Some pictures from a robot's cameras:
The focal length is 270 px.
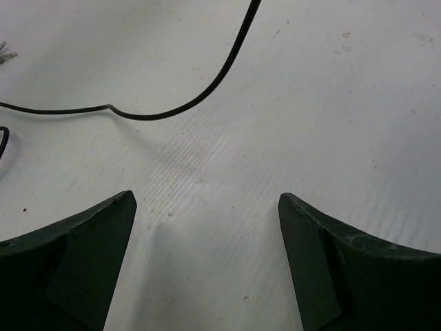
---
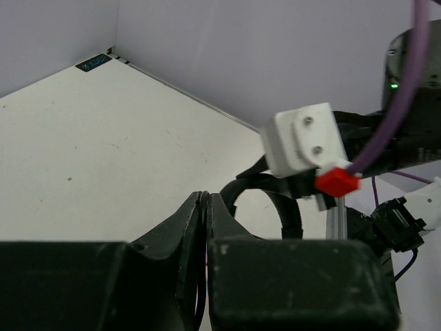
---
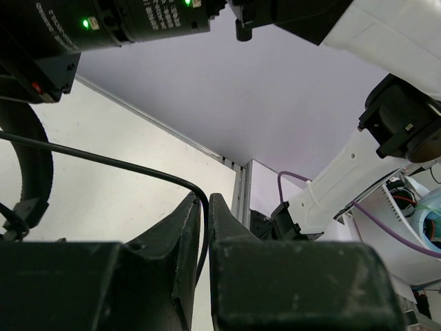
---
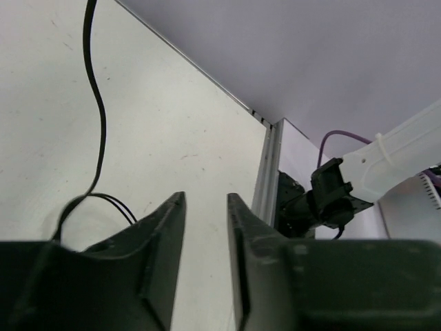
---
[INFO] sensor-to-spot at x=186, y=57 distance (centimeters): 59.4
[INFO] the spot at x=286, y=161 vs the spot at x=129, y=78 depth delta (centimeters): 16.7
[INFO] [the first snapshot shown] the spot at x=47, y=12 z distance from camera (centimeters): 29.7
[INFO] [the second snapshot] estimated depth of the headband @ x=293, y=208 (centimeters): 31.6
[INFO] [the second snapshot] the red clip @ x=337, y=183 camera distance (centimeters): 15.6
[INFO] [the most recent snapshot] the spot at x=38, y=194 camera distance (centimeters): 26.9
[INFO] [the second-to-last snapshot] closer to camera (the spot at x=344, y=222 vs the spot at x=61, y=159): spot at x=61, y=159
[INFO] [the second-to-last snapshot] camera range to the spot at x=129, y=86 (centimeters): 67.3
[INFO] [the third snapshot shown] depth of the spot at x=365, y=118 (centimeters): 33.4
